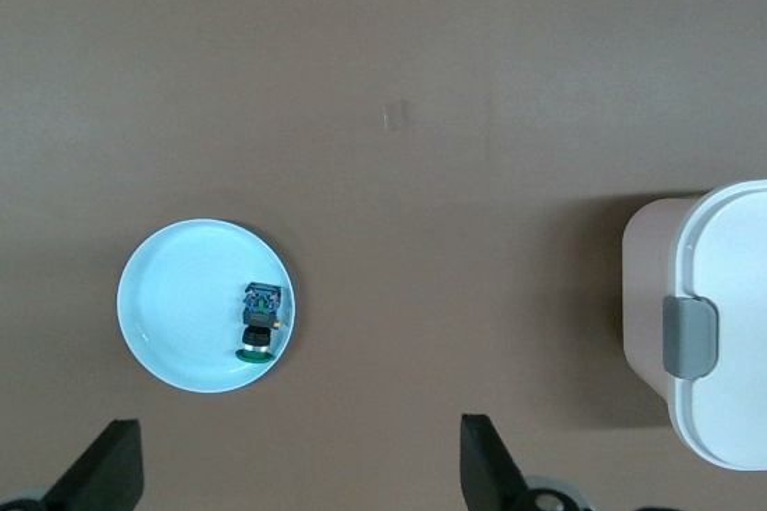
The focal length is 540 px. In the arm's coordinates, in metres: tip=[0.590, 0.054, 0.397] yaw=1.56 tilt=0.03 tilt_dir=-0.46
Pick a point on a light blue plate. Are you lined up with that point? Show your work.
Light blue plate: pixel (187, 277)
Spot straight below the gripper: (334, 235)
Gap right in the picture ~ -0.157 m
Gap up in the picture ~ -0.043 m
Picture right, in the arm's axes = (cos(yaw), sin(yaw)) = (cos(1.56), sin(1.56)) = (0.011, 1.000)
Picture up, in the arm's axes = (-sin(yaw), cos(yaw)) = (-1.000, 0.011)
Move = gap right * picture right + gap up * picture up = -0.157 * (0.011, 1.000) + (-0.043) * (-1.000, 0.011) = (0.041, -0.157) m
Target = tip + move = (0.590, 0.054) + (0.041, -0.157) = (0.631, -0.103) m
Distance to move = sqrt(0.041**2 + (-0.157)**2) = 0.162 m
Lined up (within 0.02 m)? 0.162 >= 0.02, so no
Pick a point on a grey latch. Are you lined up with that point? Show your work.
Grey latch: pixel (688, 319)
Spot straight below the gripper: (334, 235)
Gap right in the picture ~ 0.278 m
Gap up in the picture ~ -0.047 m
Picture right, in the arm's axes = (cos(yaw), sin(yaw)) = (cos(1.56), sin(1.56)) = (0.011, 1.000)
Picture up, in the arm's axes = (-sin(yaw), cos(yaw)) = (-1.000, 0.011)
Move = gap right * picture right + gap up * picture up = 0.278 * (0.011, 1.000) + (-0.047) * (-1.000, 0.011) = (0.050, 0.277) m
Target = tip + move = (0.590, 0.054) + (0.050, 0.277) = (0.640, 0.331) m
Distance to move = sqrt(0.050**2 + 0.277**2) = 0.281 m
Lined up (within 0.02 m)? 0.281 >= 0.02, so no
